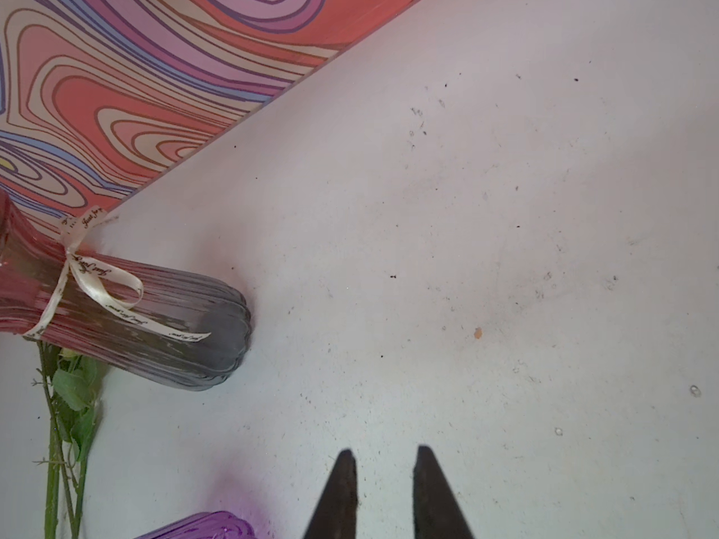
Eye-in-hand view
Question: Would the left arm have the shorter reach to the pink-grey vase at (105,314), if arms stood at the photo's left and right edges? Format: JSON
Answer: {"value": "yes"}

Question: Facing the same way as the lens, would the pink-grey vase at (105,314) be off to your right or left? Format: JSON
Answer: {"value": "left"}

